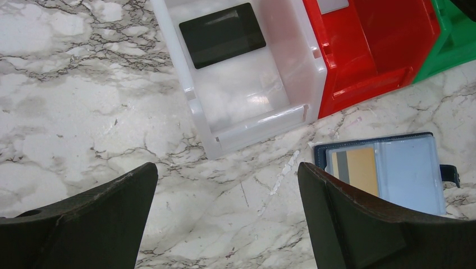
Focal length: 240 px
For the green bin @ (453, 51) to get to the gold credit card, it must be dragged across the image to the left.
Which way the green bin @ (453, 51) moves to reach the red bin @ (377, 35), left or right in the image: left.
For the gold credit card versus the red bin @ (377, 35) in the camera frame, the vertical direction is down.
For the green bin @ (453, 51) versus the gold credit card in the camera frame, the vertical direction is up.
